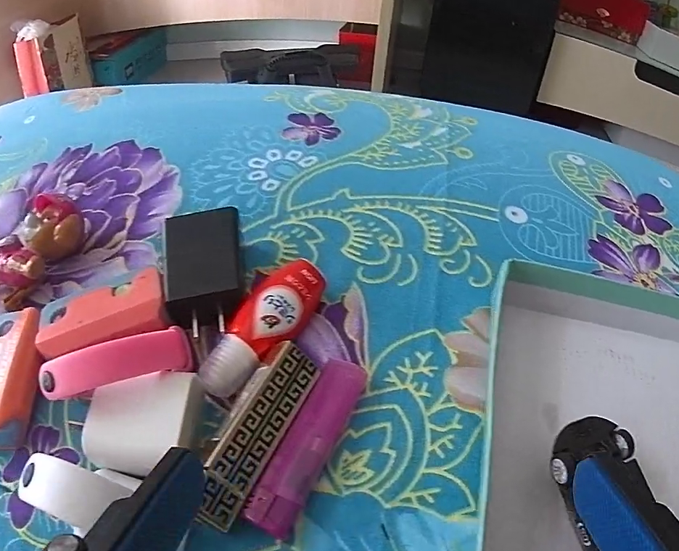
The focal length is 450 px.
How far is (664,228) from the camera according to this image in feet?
0.867

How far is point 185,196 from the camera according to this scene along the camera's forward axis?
27.1 centimetres

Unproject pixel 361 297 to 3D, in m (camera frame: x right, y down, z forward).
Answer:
(0.011, 0.011, 0.223)

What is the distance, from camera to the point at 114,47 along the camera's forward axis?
1241mm

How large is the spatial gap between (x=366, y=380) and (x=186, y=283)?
0.303ft

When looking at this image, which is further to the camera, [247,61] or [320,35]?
[320,35]

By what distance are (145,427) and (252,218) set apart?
0.141 m

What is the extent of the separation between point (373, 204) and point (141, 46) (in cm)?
154.7

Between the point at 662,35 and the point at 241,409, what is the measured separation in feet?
4.772

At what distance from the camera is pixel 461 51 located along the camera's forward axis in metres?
1.071

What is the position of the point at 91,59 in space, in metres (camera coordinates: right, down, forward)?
(-0.845, -0.739, 1.205)

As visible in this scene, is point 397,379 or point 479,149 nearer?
point 397,379

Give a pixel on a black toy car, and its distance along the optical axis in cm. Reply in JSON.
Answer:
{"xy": [590, 437], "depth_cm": 13.9}

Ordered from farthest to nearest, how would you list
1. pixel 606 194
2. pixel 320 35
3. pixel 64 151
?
pixel 320 35 → pixel 64 151 → pixel 606 194

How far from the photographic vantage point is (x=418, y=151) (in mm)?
301

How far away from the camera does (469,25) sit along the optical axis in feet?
3.306

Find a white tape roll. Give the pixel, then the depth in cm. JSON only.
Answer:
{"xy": [57, 483], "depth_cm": 11.0}

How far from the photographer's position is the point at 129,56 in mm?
1315

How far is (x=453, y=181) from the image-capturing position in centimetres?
28.1
